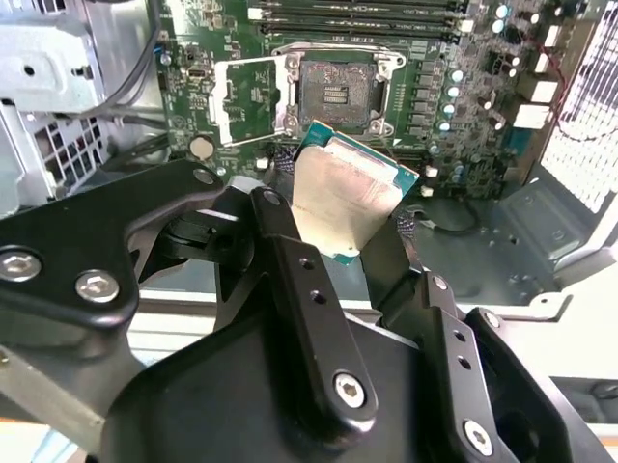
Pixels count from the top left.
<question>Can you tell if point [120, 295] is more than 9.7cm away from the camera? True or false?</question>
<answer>False.</answer>
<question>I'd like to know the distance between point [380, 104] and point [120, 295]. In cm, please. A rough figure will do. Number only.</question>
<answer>29</answer>
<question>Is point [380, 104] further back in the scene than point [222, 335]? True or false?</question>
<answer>True.</answer>
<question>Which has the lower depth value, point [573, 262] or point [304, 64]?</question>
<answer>point [573, 262]</answer>
